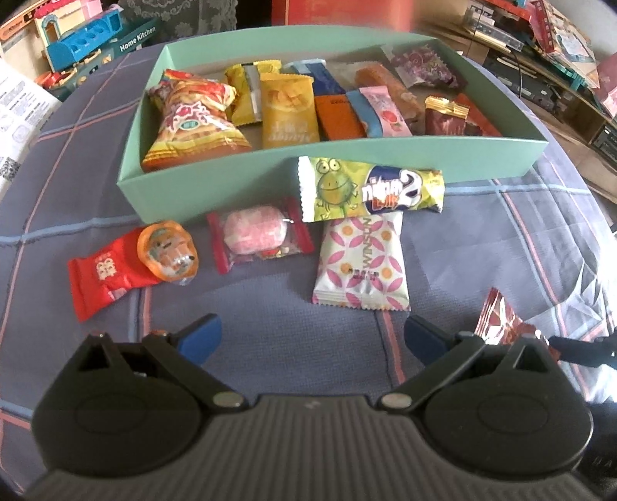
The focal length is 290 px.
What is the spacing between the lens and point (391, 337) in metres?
0.165

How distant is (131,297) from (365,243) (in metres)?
0.162

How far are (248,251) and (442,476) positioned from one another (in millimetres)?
162

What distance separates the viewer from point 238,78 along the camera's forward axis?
0.850 ft

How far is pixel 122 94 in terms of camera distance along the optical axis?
0.922ft

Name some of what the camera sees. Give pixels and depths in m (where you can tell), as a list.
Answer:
- mint-green box [216,185]: 0.168 m
- crinkled red foil packet [501,320]: 0.161 m
- orange jelly cup [168,252]: 0.167 m
- blue-grey cloth [270,328]: 0.164 m
- clear-wrapped pink sweet [260,237]

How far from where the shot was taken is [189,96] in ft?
0.565

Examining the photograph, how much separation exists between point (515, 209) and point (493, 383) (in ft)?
0.785

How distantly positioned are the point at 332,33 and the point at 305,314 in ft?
1.108

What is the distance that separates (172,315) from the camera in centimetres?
16.1

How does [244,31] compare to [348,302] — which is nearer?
[348,302]

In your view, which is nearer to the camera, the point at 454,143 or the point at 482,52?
the point at 454,143

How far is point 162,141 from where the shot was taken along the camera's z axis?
173 mm

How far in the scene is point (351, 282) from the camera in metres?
0.175

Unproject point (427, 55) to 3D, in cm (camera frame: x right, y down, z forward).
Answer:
(16.0, -26.4, 30.5)

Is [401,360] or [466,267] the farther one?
[466,267]

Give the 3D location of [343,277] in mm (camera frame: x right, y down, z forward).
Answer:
(19, 18, 175)

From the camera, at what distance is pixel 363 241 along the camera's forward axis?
186 mm
